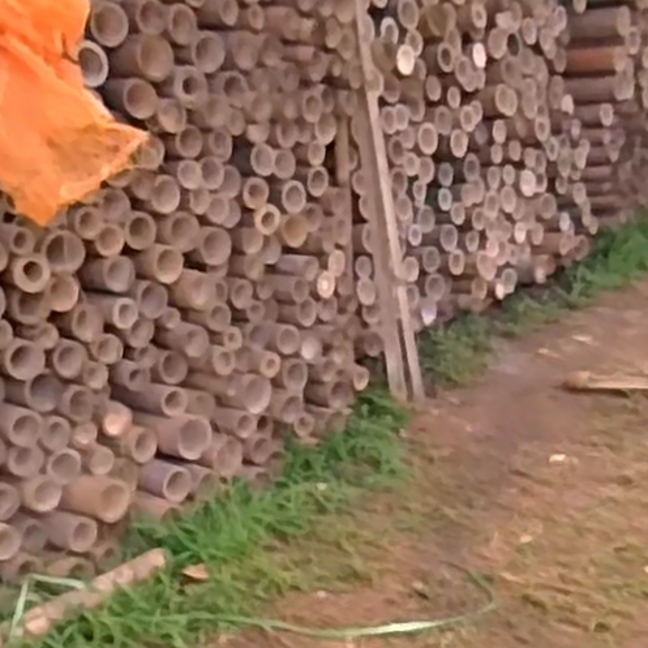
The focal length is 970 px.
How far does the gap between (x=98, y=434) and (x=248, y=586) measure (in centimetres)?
45.5

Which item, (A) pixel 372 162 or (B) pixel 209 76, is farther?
(A) pixel 372 162

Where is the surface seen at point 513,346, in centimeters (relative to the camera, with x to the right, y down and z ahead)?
(56.0, 6.7, 284.5)

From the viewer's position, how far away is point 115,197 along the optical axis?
189.9 cm

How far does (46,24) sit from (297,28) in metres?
0.766

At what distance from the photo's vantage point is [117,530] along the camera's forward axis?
189.8cm

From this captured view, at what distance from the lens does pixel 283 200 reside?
7.456 ft

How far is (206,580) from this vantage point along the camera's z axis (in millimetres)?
1745

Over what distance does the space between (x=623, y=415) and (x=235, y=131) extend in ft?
3.750

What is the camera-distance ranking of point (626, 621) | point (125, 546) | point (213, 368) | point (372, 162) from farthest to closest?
point (372, 162), point (213, 368), point (125, 546), point (626, 621)

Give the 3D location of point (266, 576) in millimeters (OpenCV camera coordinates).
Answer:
(-106, 466, 1754)

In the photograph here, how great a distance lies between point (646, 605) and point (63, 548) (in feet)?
3.530

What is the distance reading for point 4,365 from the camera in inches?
70.90

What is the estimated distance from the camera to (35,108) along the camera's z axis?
1.516 metres

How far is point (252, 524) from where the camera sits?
6.350 ft

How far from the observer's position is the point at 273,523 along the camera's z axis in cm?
194.5

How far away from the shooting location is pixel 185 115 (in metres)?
1.975

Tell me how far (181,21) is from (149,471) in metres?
0.892

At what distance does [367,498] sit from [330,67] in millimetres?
980

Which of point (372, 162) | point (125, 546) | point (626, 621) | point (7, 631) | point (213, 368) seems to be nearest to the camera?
point (626, 621)

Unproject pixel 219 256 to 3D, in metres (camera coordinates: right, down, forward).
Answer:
(-0.226, -0.144, 2.163)

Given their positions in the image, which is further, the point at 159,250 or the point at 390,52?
the point at 390,52
